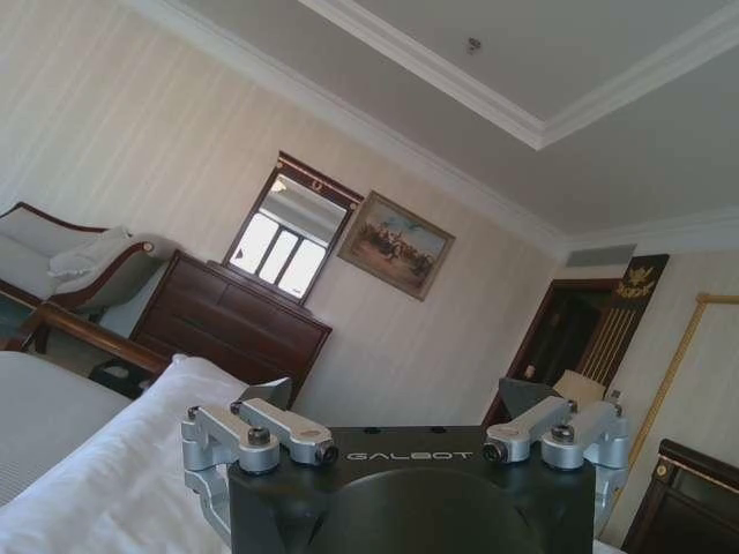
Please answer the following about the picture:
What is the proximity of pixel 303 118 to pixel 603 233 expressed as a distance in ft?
8.262

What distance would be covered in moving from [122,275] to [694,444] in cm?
318.9

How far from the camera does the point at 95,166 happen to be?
3325 mm

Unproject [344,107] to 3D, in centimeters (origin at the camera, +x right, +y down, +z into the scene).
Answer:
(-20.9, -138.3, 358.2)

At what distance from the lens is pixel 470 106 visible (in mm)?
2789

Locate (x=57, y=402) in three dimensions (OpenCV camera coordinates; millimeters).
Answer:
(-850, 322, 1224)

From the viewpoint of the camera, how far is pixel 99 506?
2.109 feet

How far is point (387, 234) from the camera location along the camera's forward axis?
146.27 inches

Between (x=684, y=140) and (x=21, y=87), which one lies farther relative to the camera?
(x=21, y=87)

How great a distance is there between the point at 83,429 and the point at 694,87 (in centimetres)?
250.3

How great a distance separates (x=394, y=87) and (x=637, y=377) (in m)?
2.316

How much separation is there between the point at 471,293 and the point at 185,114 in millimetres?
2671

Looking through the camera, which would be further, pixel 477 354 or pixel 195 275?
pixel 477 354

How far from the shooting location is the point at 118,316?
127.86 inches

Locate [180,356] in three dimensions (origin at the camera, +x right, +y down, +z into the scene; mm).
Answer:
(-706, 270, 1686)

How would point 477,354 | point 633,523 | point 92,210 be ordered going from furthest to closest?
point 477,354 → point 92,210 → point 633,523

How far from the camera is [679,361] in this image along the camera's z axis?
93.14 inches

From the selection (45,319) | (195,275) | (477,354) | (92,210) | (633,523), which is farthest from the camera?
(477,354)

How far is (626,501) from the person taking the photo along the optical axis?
2243mm

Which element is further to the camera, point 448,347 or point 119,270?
point 448,347

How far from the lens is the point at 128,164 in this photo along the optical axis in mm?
3366

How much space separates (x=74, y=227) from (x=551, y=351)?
3734 mm

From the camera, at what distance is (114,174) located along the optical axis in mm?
3350
